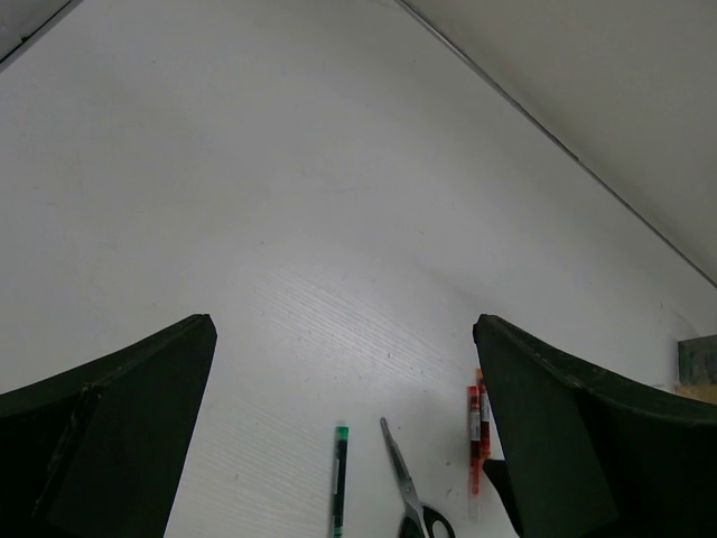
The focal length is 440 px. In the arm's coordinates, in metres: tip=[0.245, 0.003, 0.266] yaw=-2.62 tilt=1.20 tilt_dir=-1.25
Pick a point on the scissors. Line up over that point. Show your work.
Scissors: at (419, 520)
Going straight down, the gripper lands at: (222, 365)
Error right in the picture ≈ 0.195 m
Error up in the picture ≈ -0.145 m
Picture right, in the arm's axes = (cos(yaw), sin(yaw)) = (cos(-2.62), sin(-2.62)) = (-0.867, -0.498)
Picture up, in the arm's axes = (-sin(yaw), cos(yaw)) = (0.498, -0.867)
Move = error right × picture right + error up × picture up = 0.195 × (-0.867, -0.498) + (-0.145) × (0.498, -0.867) = (-0.241, 0.029) m
Target = tip + move = (0.245, 0.003) + (-0.241, 0.029) = (0.004, 0.032) m
Distance to move = √((-0.241)² + 0.029²) = 0.243 m
Already lined up (within 0.02 m)? 0.243 ≥ 0.02, so no
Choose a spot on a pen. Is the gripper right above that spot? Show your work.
Pen: at (342, 432)
Going straight down, the gripper lands at: (222, 365)
Error right in the picture ≈ 0.112 m
Error up in the picture ≈ -0.058 m
Picture right, in the arm's axes = (cos(yaw), sin(yaw)) = (cos(-2.62), sin(-2.62)) = (-0.867, -0.498)
Picture up, in the arm's axes = (-sin(yaw), cos(yaw)) = (0.498, -0.867)
Move = error right × picture right + error up × picture up = 0.112 × (-0.867, -0.498) + (-0.058) × (0.498, -0.867) = (-0.126, -0.005) m
Target = tip + move = (0.245, 0.003) + (-0.126, -0.005) = (0.119, -0.002) m
Distance to move = √((-0.126)² + (-0.005)²) = 0.126 m
Lined up (within 0.02 m)? 0.126 ≥ 0.02, so no
